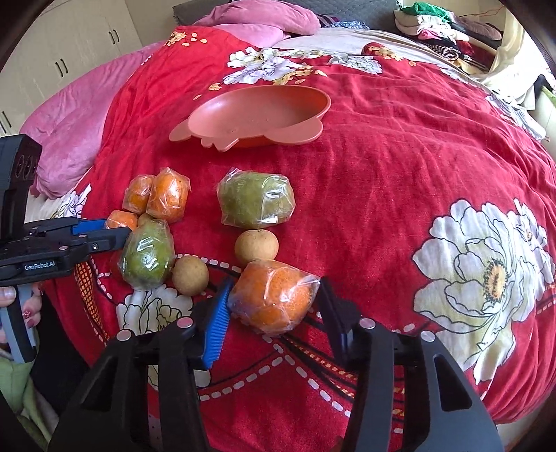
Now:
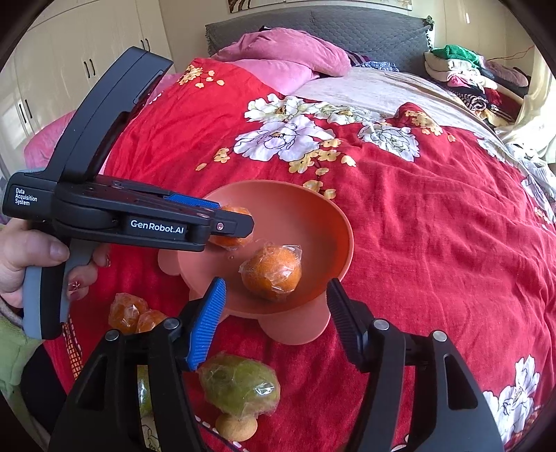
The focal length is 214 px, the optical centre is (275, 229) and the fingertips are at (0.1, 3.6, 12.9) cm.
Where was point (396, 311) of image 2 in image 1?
[376, 133]
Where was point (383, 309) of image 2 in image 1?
[365, 132]
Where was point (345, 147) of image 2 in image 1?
[317, 67]
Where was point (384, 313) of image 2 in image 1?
[367, 134]
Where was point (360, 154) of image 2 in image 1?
[329, 70]
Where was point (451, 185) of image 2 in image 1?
[409, 83]
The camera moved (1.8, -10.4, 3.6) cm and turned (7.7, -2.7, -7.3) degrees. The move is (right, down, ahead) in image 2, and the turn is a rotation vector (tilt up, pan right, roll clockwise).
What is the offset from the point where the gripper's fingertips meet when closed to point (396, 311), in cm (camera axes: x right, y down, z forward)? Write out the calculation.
Match in image 1: (376, 133)
Lens distortion: too large to triangulate
Estimated depth: about 12.2 cm
Right of the camera: about 8.3 cm
Down from the camera: about 5.6 cm
Offset = (right, down, depth) - fingertips = (8.3, 5.6, 12.2) - (0.1, 3.6, 12.9) = (8.2, 2.0, -0.7) cm
Between the fingers? no
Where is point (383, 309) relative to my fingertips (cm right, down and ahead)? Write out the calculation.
Match in image 1: (365, 132)
Lens distortion: too large to triangulate
Estimated depth: about 12.6 cm
Right of the camera: about 7.5 cm
Down from the camera: about 5.5 cm
Offset = (right, down, depth) - fingertips = (7.5, 5.5, 12.6) - (0.1, 3.6, 12.9) = (7.4, 1.9, -0.3) cm
Between the fingers? no
